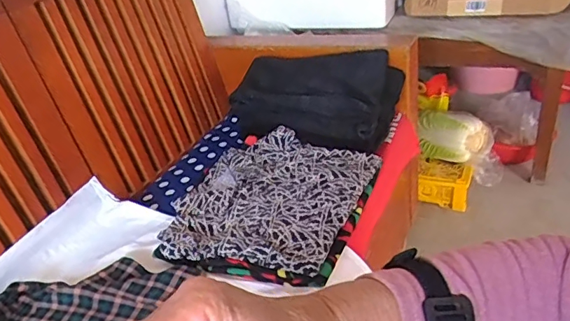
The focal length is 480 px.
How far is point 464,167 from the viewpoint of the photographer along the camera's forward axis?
139.4 cm

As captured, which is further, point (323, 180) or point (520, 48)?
point (520, 48)

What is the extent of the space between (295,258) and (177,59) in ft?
2.10

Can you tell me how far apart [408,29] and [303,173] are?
2.229 feet

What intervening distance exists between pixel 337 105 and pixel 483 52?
1.801 ft

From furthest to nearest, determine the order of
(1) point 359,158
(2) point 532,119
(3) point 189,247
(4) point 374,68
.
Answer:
(2) point 532,119 → (4) point 374,68 → (1) point 359,158 → (3) point 189,247

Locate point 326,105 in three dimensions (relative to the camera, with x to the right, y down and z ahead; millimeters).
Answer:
(87, -116, 1002)

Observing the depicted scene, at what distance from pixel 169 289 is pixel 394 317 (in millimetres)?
508

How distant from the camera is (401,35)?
4.461 feet

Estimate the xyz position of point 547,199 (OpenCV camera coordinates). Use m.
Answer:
(0.788, 0.118, 1.440)

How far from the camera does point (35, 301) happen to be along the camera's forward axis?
75.2cm

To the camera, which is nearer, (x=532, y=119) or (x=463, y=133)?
(x=463, y=133)

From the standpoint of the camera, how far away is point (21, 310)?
0.74m

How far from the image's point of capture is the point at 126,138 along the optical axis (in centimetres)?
100.7

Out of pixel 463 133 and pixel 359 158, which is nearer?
pixel 359 158

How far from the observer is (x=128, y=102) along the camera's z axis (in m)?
1.02

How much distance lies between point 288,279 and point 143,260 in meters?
0.27

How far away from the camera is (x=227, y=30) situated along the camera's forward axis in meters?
1.57

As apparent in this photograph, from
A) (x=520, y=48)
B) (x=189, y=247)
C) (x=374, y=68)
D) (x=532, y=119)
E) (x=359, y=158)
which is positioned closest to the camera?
(x=189, y=247)

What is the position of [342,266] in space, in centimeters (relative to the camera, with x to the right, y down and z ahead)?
(8.6, 16.0, 72.7)

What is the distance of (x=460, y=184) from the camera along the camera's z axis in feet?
4.49

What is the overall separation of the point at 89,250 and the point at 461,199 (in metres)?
1.00

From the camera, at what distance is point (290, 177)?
898mm
